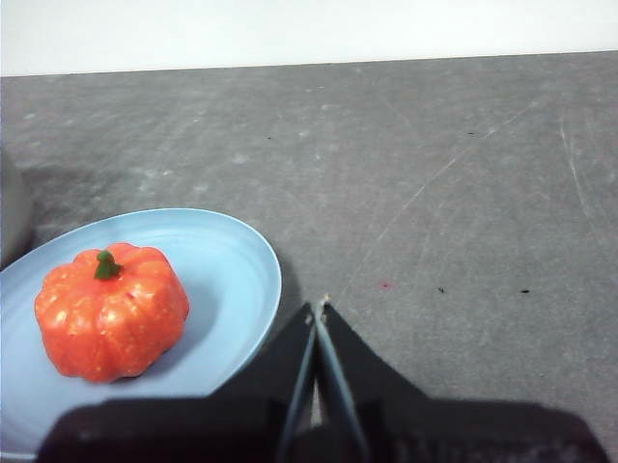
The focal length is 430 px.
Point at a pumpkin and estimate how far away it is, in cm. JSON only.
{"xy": [111, 312], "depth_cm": 22.3}
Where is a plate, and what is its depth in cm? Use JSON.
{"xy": [231, 260], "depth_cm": 32.3}
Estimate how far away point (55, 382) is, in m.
0.25
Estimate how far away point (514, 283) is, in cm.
29.3
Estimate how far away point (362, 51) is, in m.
0.72
